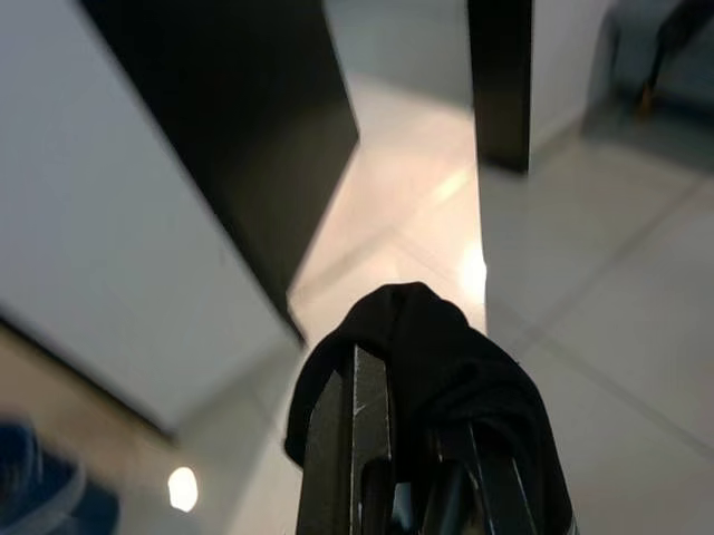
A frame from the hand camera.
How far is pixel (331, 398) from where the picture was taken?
It's about 3.1in away.

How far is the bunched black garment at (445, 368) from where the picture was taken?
It's about 3.2in away.

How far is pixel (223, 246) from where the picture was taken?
It's about 33.5in away.

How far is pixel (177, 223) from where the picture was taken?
It's about 31.1in away.

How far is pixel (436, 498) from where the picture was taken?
It's about 2.7in away.

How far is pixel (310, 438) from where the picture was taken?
It's about 3.0in away.

